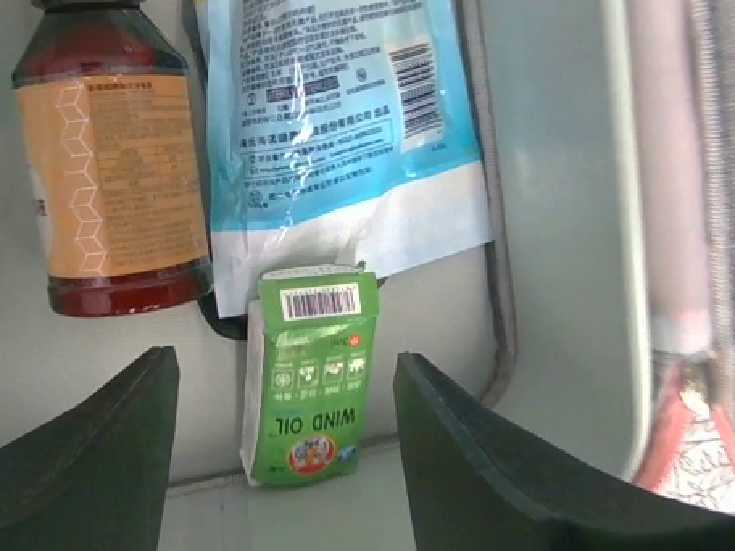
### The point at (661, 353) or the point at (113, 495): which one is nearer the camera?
the point at (113, 495)

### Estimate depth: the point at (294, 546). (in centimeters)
around 18.7 centimeters

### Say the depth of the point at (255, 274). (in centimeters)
around 19.5 centimeters

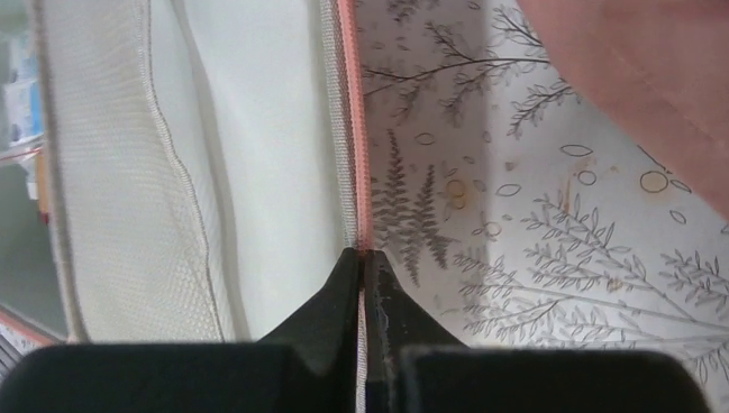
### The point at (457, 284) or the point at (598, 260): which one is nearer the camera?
the point at (598, 260)

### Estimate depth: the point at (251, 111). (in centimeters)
around 21.0 centimeters

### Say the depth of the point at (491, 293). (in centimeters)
around 21.8 centimeters

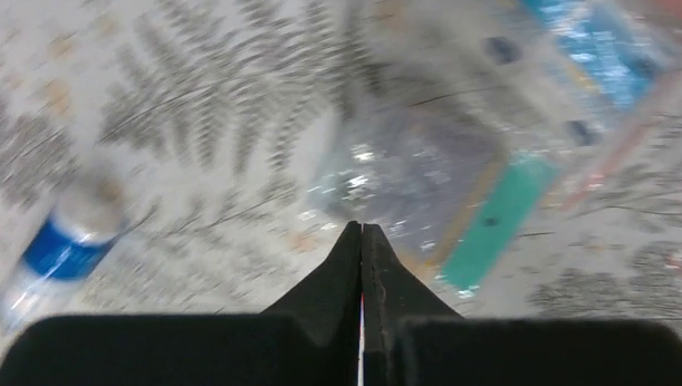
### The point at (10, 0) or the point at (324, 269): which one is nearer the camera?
the point at (324, 269)

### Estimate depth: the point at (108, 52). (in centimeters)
around 25.1 centimeters

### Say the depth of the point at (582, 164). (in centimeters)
around 21.4 centimeters

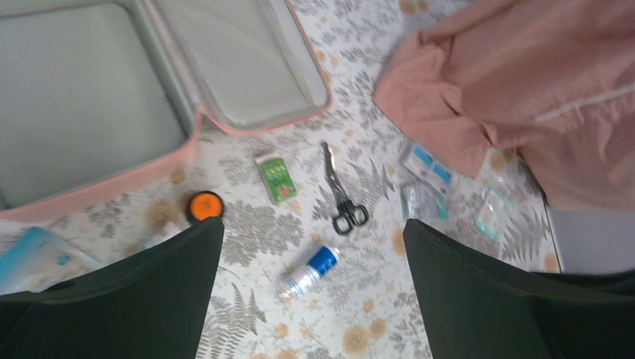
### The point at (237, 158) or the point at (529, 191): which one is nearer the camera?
the point at (237, 158)

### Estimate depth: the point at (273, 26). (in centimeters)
around 47.7 centimeters

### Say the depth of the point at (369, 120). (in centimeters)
around 54.8 centimeters

